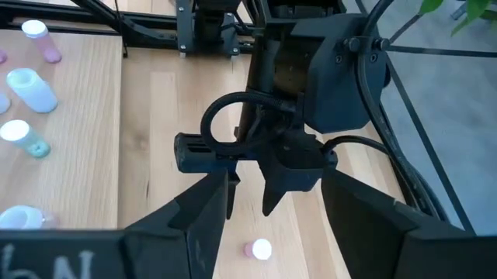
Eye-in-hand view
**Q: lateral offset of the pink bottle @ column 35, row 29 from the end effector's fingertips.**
Left: 0.310 meters.

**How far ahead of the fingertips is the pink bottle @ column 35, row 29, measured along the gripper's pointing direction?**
0.277 meters.

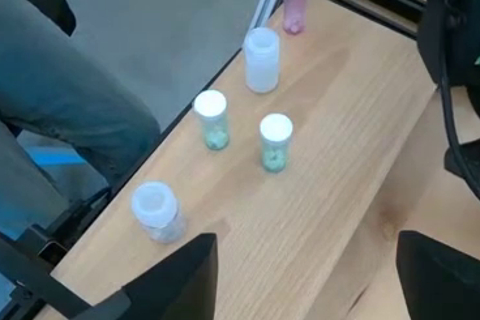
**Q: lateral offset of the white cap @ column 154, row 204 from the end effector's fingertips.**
Left: 0.103 meters.

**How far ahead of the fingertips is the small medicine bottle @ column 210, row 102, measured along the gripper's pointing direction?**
0.253 meters.

